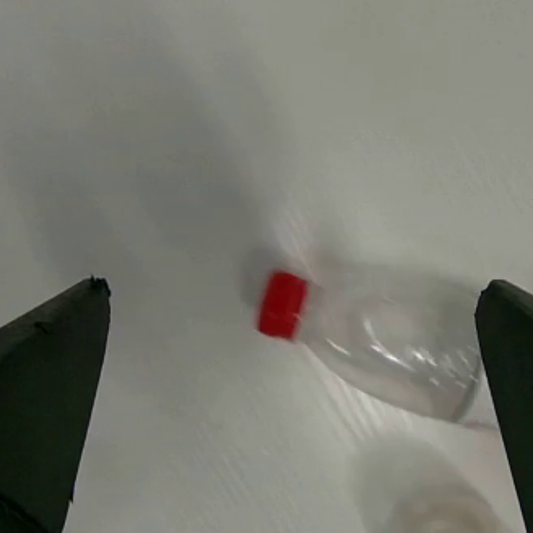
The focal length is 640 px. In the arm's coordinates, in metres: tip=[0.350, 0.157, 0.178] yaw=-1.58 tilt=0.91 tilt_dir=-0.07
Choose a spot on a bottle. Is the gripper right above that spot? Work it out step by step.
Bottle: at (392, 329)
Going straight down, the gripper lands at: (268, 264)
Offset right in the image ≈ 0.066 m
Offset up in the image ≈ -0.034 m
Image right, in the arm's axes = (cos(yaw), sin(yaw)) = (cos(-1.58), sin(-1.58)) = (-0.009, -1.000)
Image up, in the arm's axes = (-sin(yaw), cos(yaw)) = (1.000, -0.009)
Move = offset right × image right + offset up × image up = 0.066 × (-0.009, -1.000) + (-0.034) × (1.000, -0.009) = (-0.035, -0.066) m
New position = tip + move = (0.350, 0.157) + (-0.035, -0.066) = (0.315, 0.091) m
Length of the move = √((-0.035)² + (-0.066)²) = 0.075 m
Lined up (within 0.02 m)? 0.075 ≥ 0.02, so no
